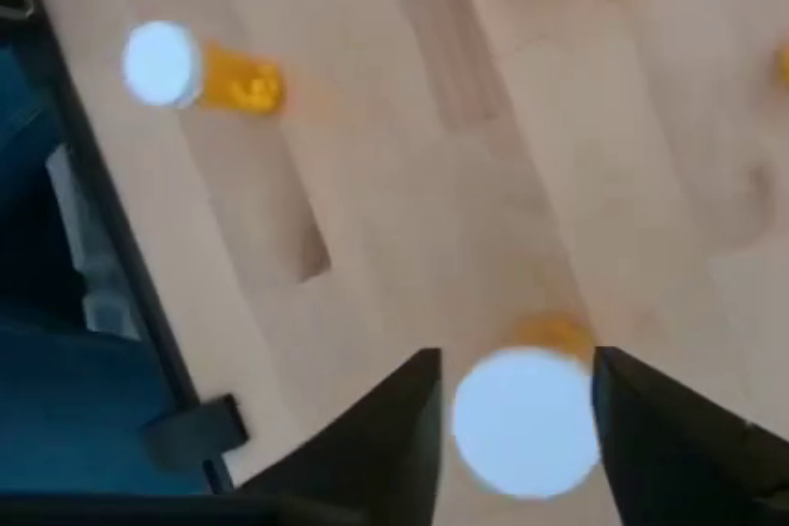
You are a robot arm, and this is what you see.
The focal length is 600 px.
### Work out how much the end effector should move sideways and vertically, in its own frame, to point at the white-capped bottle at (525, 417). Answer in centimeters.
0.9 cm to the right and 4.7 cm down

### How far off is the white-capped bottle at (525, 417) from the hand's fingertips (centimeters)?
7.1 cm

